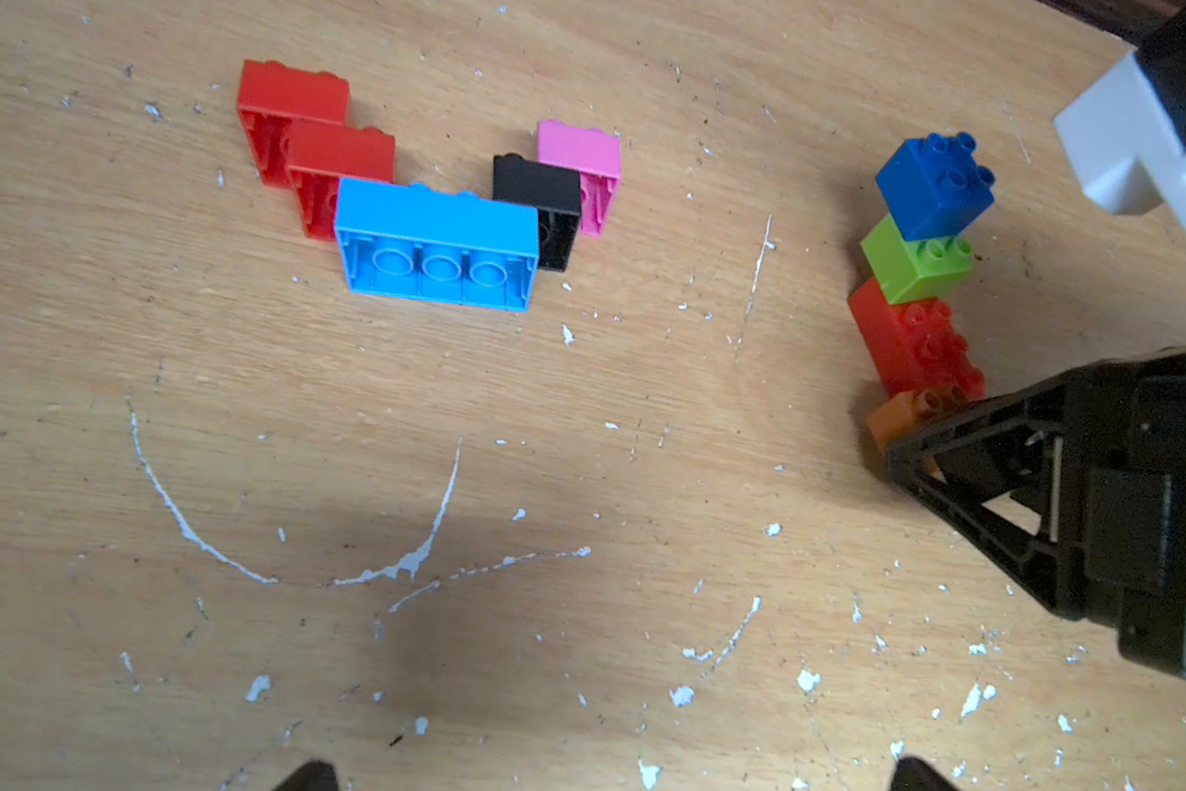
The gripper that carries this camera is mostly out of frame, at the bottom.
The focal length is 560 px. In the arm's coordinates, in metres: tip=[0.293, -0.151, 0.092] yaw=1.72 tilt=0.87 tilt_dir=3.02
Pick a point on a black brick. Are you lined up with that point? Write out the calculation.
Black brick: at (536, 199)
Spot straight below the gripper: (515, 743)
Gap right in the picture ≈ -0.007 m (measured in the arm's xy plane; from this camera angle, the point appears right of the landing spot)
Gap up in the picture ≈ 0.165 m
Picture right, in the arm's axes = (cos(yaw), sin(yaw)) = (cos(1.72), sin(1.72)) = (-0.149, 0.989)
Picture up, in the arm's axes = (-sin(yaw), cos(yaw)) = (-0.989, -0.149)
Move = gap right × picture right + gap up × picture up = -0.007 × (-0.149, 0.989) + 0.165 × (-0.989, -0.149) = (-0.162, -0.032) m
Goal = tip + move = (0.293, -0.151) + (-0.162, -0.032) = (0.131, -0.183) m
Distance to move = √((-0.162)² + (-0.032)²) = 0.165 m
Lined up (within 0.02 m)? 0.165 ≥ 0.02, so no
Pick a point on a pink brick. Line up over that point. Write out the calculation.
Pink brick: at (580, 155)
Spot straight below the gripper: (515, 743)
Gap right in the picture ≈ 0.008 m
Gap up in the picture ≈ 0.188 m
Picture right, in the arm's axes = (cos(yaw), sin(yaw)) = (cos(1.72), sin(1.72)) = (-0.149, 0.989)
Picture up, in the arm's axes = (-sin(yaw), cos(yaw)) = (-0.989, -0.149)
Move = gap right × picture right + gap up × picture up = 0.008 × (-0.149, 0.989) + 0.188 × (-0.989, -0.149) = (-0.187, -0.020) m
Goal = tip + move = (0.293, -0.151) + (-0.187, -0.020) = (0.106, -0.171) m
Distance to move = √((-0.187)² + (-0.020)²) = 0.188 m
Lined up already (within 0.02 m)? 0.188 ≥ 0.02, so no
